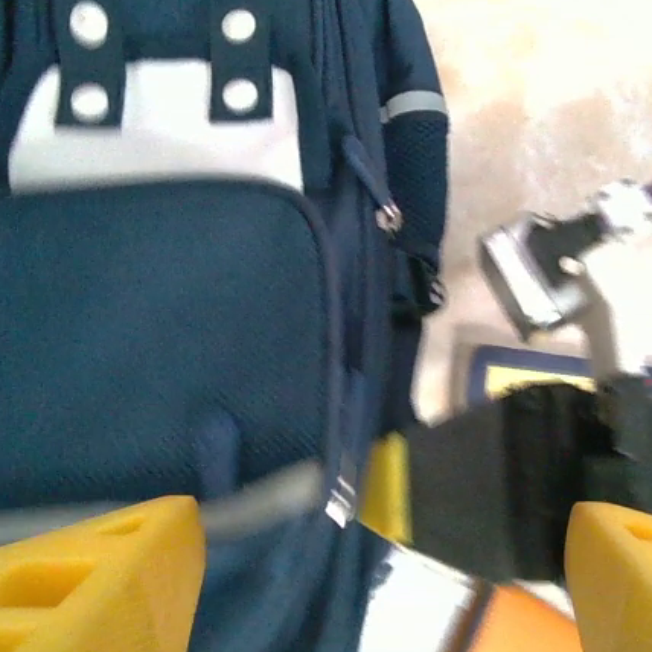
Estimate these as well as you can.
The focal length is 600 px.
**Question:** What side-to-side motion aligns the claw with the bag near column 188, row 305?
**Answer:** 2.3 in left.

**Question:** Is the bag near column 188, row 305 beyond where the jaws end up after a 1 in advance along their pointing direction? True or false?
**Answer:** True.

